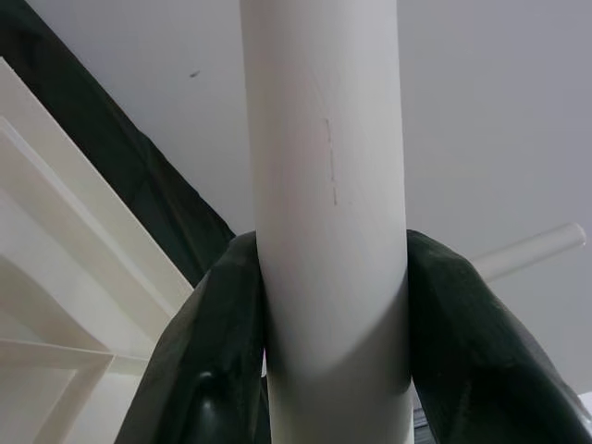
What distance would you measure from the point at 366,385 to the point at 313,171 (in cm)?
4.2

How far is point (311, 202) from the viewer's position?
0.069 meters

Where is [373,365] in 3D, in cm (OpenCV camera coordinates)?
(1.4, 2.8, 7.2)

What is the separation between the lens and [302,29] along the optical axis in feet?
0.220

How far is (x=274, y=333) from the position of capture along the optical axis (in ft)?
0.246

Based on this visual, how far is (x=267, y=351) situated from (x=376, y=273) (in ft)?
0.095

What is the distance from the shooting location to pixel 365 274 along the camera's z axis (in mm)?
69

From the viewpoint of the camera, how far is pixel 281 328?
0.241 ft

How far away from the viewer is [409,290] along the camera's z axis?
7.6 centimetres

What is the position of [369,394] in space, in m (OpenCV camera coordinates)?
(0.014, 0.034, 0.072)

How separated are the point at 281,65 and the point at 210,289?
0.044m

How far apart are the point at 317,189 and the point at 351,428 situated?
4.8 cm

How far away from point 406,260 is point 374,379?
0.024 meters

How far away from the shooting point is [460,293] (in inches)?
2.47

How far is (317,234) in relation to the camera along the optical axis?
6.9cm

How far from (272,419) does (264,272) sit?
0.034 metres

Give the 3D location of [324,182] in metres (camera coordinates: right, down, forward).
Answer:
(0.005, -0.007, 0.068)

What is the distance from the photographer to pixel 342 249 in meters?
0.069
